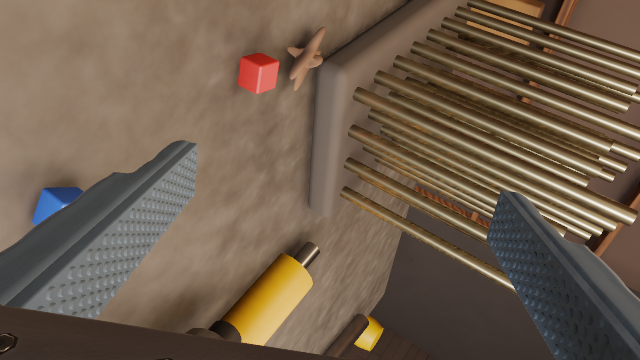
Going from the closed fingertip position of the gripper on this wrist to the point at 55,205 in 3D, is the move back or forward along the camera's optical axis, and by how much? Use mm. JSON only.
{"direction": "forward", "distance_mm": 166}

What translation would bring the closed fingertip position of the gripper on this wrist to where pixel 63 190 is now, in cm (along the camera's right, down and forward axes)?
(-21.9, 0.3, 18.3)

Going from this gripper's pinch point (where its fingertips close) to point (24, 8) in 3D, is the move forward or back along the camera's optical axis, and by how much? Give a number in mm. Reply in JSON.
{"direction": "forward", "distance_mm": 102}

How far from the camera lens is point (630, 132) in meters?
0.647

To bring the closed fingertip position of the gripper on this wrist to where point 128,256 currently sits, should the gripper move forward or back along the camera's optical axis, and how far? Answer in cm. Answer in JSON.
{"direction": "back", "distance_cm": 6.3}

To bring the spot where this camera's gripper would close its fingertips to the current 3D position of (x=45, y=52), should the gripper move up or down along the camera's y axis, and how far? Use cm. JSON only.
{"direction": "up", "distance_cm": 9.4}

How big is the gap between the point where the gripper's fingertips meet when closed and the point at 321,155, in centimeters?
53.1

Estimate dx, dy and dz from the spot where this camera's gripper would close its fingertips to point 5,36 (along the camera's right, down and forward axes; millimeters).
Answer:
(-212, -97, 100)

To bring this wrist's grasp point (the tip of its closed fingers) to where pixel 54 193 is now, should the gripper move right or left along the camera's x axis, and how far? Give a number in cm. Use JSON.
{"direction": "left", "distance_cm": 22.0}

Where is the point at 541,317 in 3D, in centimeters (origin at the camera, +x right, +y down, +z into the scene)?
(6.9, 4.3, 15.1)

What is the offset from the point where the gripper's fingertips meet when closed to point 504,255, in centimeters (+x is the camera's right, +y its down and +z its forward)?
(6.1, 2.4, -2.1)

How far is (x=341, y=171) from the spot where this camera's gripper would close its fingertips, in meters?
0.564

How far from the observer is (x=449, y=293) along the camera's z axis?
4.344 m

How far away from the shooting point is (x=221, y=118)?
533 mm

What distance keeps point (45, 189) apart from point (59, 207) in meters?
0.023

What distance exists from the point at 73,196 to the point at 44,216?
0.026 metres

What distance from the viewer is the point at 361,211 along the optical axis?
114.4 centimetres

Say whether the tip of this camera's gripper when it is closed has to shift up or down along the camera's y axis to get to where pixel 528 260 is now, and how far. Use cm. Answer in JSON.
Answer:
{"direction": "down", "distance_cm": 2.3}

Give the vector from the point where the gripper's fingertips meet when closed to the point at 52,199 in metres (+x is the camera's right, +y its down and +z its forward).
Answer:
(-0.220, 0.010, 0.168)

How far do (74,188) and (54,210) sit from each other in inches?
1.29
